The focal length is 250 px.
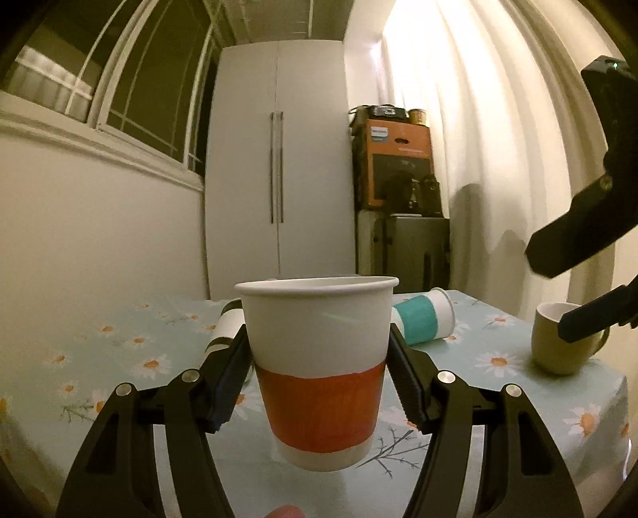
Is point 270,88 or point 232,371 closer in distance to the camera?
point 232,371

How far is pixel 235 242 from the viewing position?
1.55 metres

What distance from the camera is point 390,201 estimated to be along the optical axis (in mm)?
1211

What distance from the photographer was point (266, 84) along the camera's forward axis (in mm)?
1385

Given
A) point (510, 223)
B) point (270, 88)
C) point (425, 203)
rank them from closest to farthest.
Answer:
point (510, 223), point (425, 203), point (270, 88)

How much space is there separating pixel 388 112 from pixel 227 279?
1485 millimetres

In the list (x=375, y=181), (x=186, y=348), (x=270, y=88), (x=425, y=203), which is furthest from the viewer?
(x=270, y=88)

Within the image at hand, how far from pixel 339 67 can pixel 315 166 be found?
0.86 meters

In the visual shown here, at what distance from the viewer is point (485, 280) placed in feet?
2.80

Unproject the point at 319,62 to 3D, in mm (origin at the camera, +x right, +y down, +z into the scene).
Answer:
(-6, -1521, 1374)

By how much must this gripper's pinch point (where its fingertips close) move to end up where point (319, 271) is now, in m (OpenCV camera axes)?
(-0.005, -0.003, 1.480)

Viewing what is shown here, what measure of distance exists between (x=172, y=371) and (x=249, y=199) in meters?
1.43

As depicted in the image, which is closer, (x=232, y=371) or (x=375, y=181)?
(x=232, y=371)

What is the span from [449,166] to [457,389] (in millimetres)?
1262

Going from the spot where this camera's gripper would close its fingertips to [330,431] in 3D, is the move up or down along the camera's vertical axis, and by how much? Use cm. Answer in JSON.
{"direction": "down", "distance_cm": 3.3}

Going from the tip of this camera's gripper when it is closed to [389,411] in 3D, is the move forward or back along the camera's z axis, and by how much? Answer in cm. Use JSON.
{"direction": "forward", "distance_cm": 5.5}

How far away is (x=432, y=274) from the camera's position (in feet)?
3.67

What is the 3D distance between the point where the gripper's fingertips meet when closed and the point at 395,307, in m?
0.20

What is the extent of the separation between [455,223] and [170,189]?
1.44 m

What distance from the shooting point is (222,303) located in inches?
20.29

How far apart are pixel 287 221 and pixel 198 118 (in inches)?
39.46

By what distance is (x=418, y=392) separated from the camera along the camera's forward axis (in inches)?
2.78

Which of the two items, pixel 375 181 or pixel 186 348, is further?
pixel 375 181

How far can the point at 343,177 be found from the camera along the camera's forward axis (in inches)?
60.53

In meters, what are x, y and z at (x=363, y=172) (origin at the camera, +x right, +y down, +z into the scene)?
(0.255, -0.560, 1.374)

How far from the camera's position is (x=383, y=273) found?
1.25 metres

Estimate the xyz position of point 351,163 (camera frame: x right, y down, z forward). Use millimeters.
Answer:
(200, -685, 1526)
